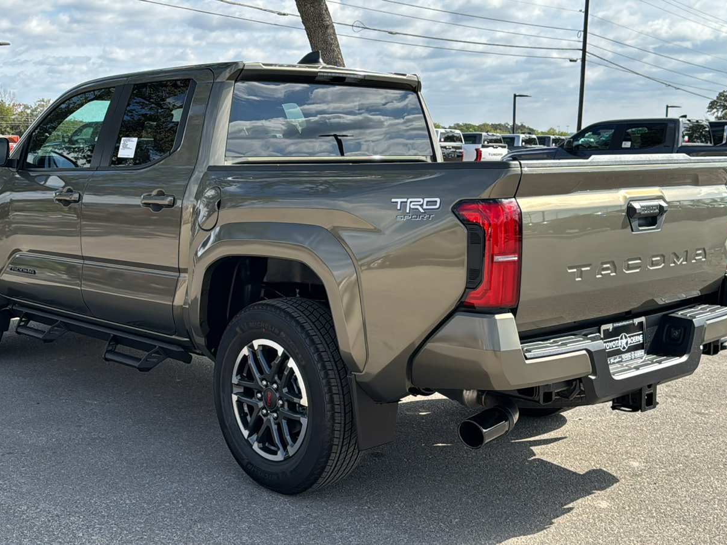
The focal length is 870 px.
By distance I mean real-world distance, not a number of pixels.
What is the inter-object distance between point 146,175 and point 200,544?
6.72 feet

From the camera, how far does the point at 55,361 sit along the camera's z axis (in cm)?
637

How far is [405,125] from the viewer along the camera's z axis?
5.28 meters

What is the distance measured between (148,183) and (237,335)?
1079mm

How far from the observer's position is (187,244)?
4317 millimetres

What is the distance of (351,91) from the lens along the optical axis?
4.98 metres

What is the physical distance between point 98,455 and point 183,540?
45.3 inches

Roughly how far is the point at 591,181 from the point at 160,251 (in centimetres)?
221

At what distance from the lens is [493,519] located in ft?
12.1

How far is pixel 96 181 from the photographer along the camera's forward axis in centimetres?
488

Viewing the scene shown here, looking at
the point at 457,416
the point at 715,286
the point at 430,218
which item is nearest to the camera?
the point at 430,218

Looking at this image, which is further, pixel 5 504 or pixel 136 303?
pixel 136 303

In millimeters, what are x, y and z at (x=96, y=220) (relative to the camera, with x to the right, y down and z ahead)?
(-1502, -294, 4848)

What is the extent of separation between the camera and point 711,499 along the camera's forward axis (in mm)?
3922

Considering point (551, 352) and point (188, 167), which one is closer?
point (551, 352)

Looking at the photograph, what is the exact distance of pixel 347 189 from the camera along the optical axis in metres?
3.59

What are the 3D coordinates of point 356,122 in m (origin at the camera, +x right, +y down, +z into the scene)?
(-0.04, -0.86, 4.97)

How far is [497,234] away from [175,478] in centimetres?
201

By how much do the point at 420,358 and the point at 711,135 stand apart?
54.3 ft

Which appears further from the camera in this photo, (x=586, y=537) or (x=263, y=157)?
(x=263, y=157)

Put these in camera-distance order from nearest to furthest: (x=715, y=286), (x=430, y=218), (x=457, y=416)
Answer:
(x=430, y=218) → (x=715, y=286) → (x=457, y=416)

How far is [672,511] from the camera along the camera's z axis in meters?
3.78

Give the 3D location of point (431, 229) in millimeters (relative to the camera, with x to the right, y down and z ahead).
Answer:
(257, -165, 3312)
